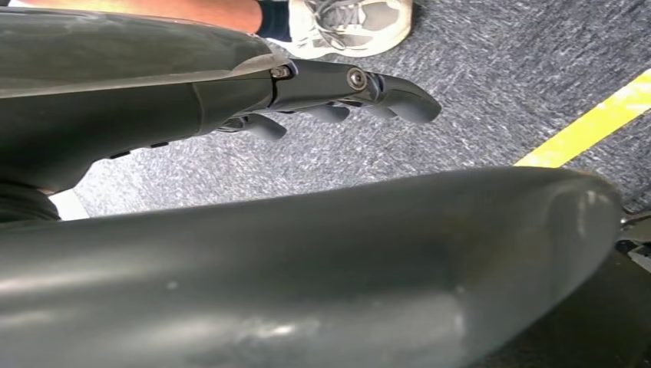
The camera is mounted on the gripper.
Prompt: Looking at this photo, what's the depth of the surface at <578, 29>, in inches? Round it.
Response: 19 inches

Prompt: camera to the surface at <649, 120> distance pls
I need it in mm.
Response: 505 millimetres

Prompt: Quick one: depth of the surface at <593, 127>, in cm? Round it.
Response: 55 centimetres

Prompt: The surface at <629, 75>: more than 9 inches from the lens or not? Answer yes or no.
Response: Yes

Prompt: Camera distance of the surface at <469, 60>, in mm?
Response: 586 millimetres

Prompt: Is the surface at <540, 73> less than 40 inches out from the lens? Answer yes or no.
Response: Yes

